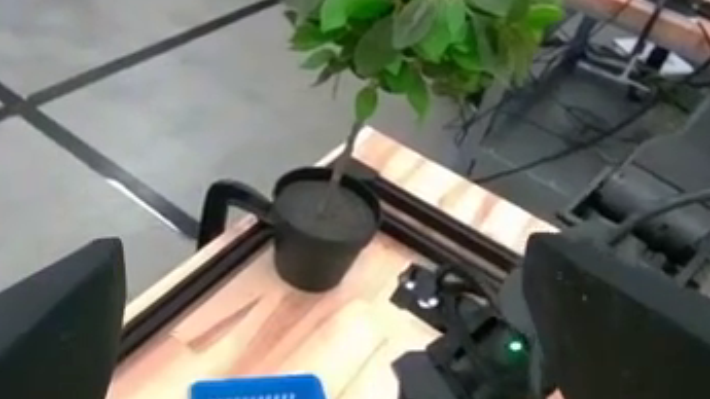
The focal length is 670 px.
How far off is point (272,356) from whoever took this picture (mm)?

679 millimetres

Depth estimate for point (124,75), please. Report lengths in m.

2.618 metres

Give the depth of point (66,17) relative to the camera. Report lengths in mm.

2860 millimetres

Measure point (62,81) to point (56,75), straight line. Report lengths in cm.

4.5 centimetres

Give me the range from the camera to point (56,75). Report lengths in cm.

248.7 centimetres

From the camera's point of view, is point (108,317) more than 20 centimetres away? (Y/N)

N

